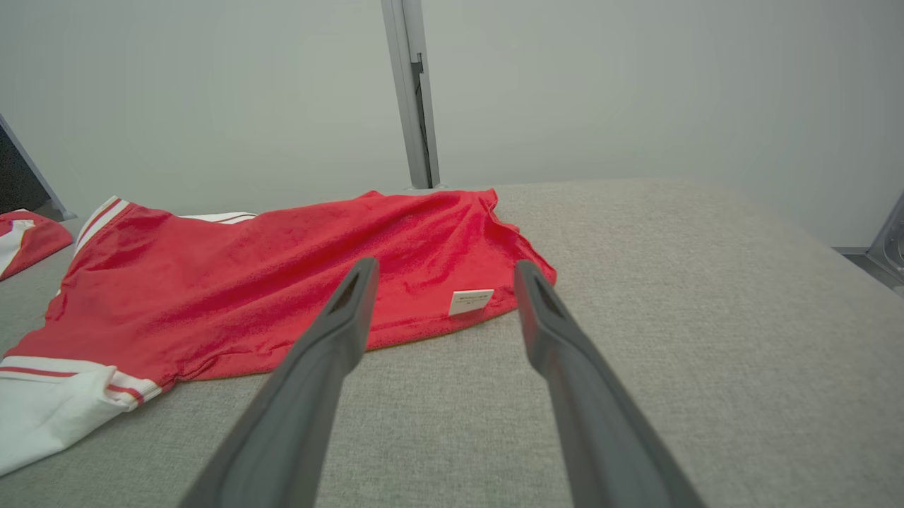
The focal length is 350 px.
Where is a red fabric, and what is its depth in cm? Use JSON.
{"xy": [193, 297], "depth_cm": 24.7}
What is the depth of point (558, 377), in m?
0.074
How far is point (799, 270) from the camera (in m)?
0.259
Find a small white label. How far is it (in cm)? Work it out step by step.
Pixel: (469, 300)
Endpoints: (450, 303), (488, 300)
Size in the image = sqrt((488 - 450)^2 + (303 - 300)^2) = 38 px
True size: about 2.4 cm
Distance = focal length * true size / size in the image = 350 * 2.4 / 38 = 22.1 cm
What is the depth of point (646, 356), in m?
0.205
